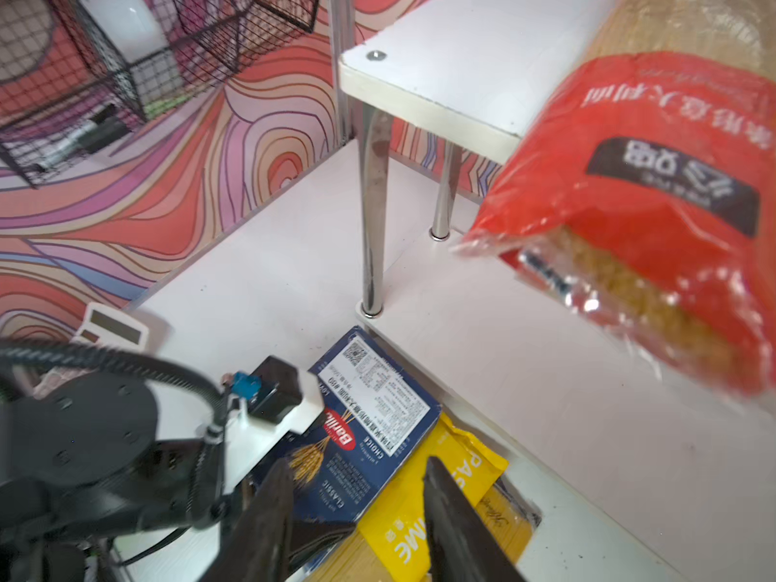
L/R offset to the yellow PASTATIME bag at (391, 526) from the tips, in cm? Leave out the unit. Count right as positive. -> 3.6
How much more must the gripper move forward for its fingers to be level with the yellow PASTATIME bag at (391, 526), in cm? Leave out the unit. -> 13.8
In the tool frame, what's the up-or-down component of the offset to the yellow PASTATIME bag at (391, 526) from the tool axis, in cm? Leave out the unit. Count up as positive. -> -26.5
